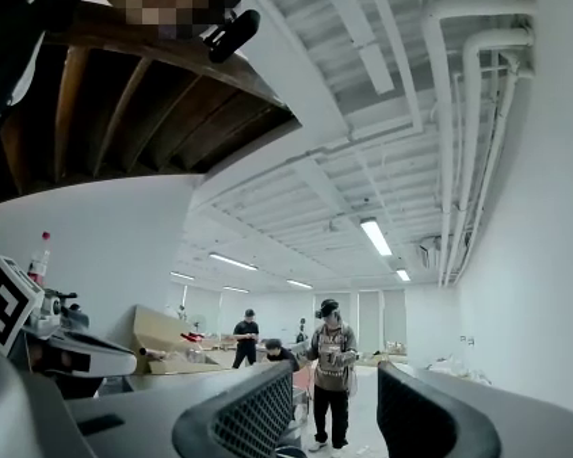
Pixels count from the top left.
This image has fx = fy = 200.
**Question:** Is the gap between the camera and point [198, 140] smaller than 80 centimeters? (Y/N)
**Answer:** N.

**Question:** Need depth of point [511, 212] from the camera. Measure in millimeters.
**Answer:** Around 1042 millimeters.

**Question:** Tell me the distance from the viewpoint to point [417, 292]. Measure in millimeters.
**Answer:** Around 4267 millimeters.

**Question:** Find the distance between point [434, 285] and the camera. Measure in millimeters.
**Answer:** Around 4052 millimeters.

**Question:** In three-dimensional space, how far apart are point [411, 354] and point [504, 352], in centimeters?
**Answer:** Around 352.1 centimeters.

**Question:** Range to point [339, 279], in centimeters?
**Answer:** Around 504.9 centimeters.

